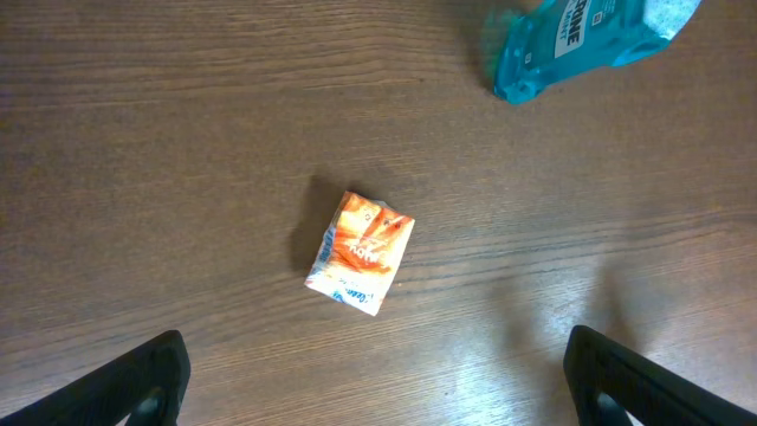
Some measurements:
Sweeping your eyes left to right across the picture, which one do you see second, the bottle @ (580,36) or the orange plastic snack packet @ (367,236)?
The bottle.
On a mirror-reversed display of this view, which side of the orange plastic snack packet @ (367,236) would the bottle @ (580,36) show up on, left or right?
Left.
